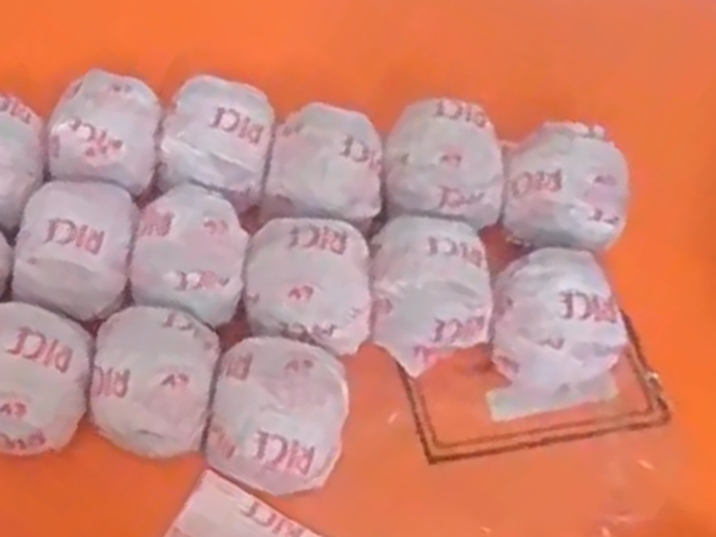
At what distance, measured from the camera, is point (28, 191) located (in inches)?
24.54

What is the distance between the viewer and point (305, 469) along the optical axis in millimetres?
561

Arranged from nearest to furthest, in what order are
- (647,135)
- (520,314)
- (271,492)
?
(271,492)
(520,314)
(647,135)

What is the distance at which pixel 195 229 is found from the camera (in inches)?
24.06

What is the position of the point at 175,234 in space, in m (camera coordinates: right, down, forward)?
(-0.105, -0.020, 0.608)

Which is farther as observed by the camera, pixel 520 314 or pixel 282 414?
pixel 520 314

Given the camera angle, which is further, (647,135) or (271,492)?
(647,135)

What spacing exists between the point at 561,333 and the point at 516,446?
74 mm

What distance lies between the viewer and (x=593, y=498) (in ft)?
2.052

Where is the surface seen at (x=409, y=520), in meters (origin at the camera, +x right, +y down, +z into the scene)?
(0.029, 0.144, 0.605)

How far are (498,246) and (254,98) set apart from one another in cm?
18.2

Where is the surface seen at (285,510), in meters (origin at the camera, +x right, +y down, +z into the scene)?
(-0.040, 0.136, 0.586)

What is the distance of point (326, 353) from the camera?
0.590 metres

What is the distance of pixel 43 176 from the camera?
631 mm

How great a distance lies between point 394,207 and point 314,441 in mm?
167

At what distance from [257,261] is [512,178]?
171mm

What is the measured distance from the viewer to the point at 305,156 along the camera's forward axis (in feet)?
2.151

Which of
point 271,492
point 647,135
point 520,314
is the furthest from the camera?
point 647,135

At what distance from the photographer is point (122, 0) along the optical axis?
0.813 m

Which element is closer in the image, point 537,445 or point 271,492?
point 271,492

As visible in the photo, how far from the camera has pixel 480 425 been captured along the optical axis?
640 mm

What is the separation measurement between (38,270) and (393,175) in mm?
223

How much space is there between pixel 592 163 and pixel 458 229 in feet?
0.307
